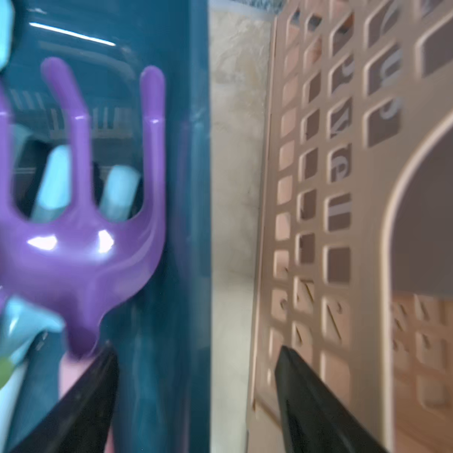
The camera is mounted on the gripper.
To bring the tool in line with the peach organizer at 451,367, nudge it right.
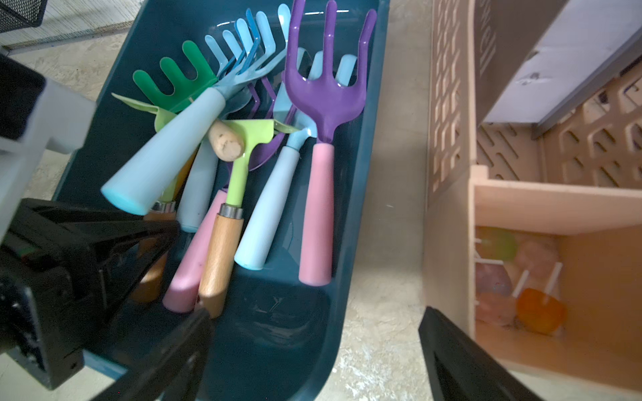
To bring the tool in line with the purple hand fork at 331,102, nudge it right.
